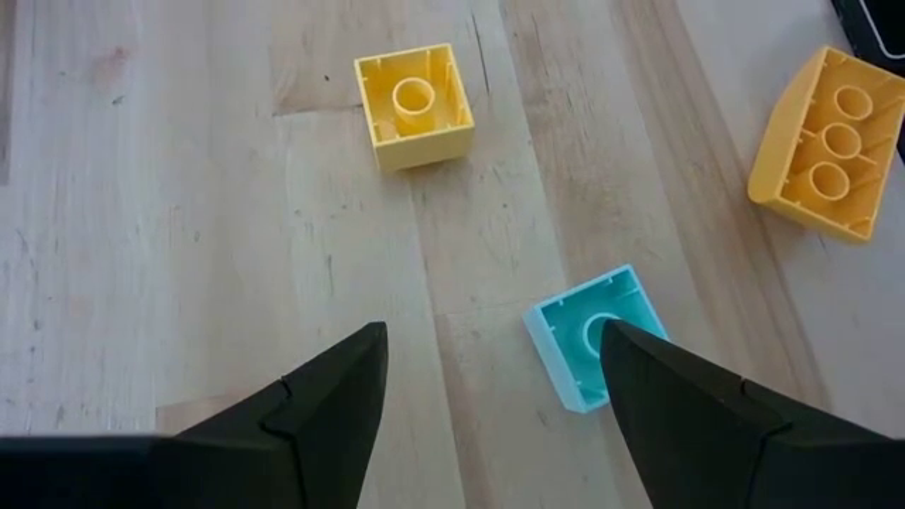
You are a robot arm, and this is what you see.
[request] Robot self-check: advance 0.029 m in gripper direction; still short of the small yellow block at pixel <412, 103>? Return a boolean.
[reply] true
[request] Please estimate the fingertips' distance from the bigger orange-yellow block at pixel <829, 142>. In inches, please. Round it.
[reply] 5
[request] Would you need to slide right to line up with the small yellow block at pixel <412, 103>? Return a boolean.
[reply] false
